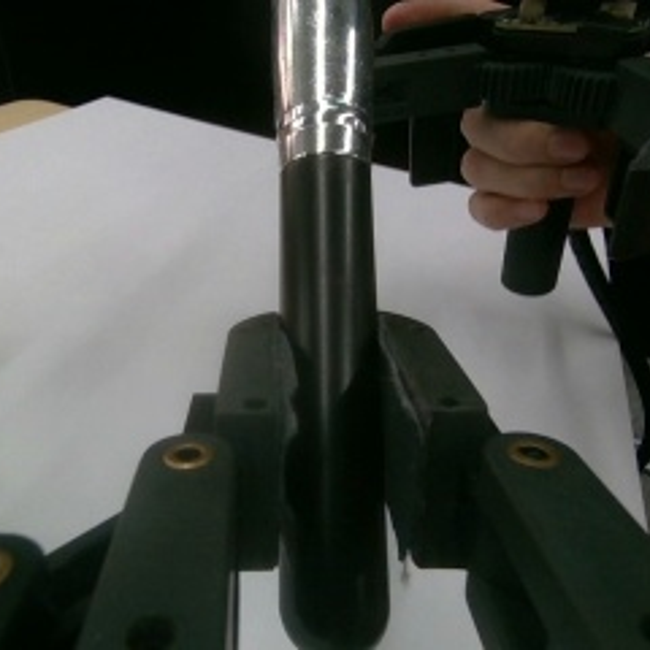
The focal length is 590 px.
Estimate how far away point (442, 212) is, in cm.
47.7
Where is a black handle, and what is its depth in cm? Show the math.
Location: (534, 242)
Opposite edges: (506, 238), (562, 250)
Apparent span = sqrt((562 - 506)**2 + (250 - 238)**2) = 57 px
Physical span ~ 2.4 cm
Depth = focal length * physical span / apparent span = 590 * 2.4 / 57 = 24.8 cm
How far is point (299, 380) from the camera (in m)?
0.084
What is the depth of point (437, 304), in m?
0.362
